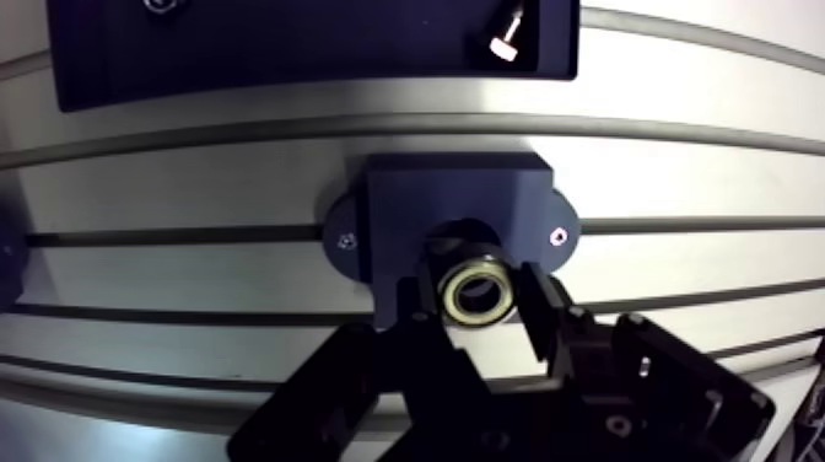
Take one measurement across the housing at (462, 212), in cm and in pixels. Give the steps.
True size: about 10.3 cm
Opposite edges: (328, 258), (551, 183)
Apparent size = sqrt((551 - 328)^2 + (258 - 183)^2) = 235 px
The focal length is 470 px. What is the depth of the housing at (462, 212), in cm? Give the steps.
Depth = focal length * true size / apparent size = 470 * 10.3 / 235 = 20.6 cm
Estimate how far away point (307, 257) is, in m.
0.225
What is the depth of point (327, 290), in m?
0.233
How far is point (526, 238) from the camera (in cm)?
19.4
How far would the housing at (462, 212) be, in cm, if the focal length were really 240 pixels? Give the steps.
Depth = focal length * true size / apparent size = 240 * 10.3 / 235 = 10.5 cm
